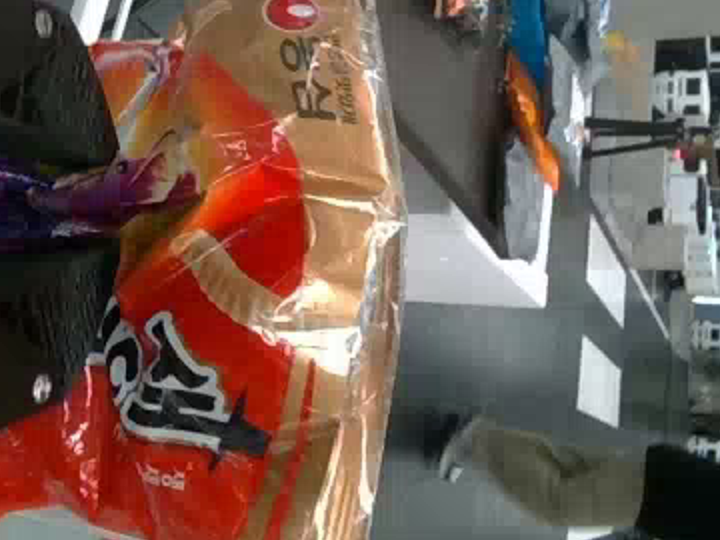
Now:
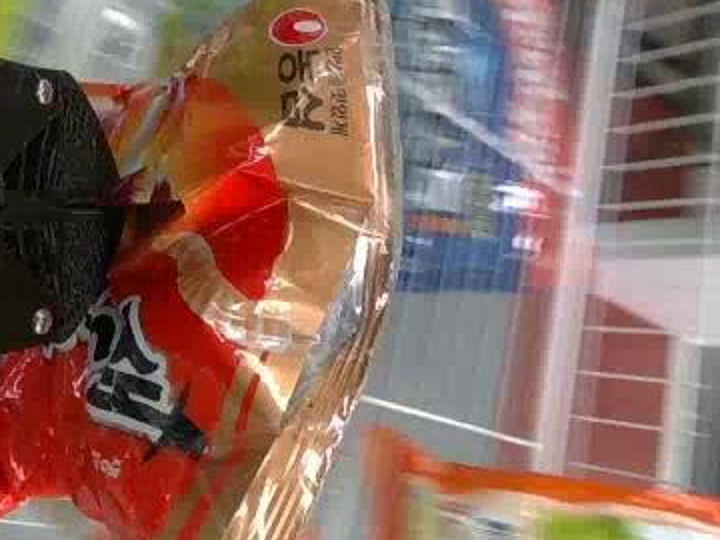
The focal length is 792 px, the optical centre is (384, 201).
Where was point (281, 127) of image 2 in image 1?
moved
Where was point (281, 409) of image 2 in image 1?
moved
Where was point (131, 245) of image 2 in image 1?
moved
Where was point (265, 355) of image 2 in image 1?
moved
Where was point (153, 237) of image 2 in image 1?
moved
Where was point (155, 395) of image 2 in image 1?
moved
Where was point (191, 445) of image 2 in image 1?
moved
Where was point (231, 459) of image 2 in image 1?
moved
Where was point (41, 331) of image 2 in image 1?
on the gripper
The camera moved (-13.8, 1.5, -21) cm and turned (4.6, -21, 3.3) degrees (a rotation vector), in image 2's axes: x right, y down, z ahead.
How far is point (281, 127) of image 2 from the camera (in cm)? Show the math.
In image 1: it moved, so can't triangulate
Estimated depth ≈ 16.7 cm
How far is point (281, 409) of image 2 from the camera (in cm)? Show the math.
In image 1: it moved, so can't triangulate
Estimated depth ≈ 15.5 cm
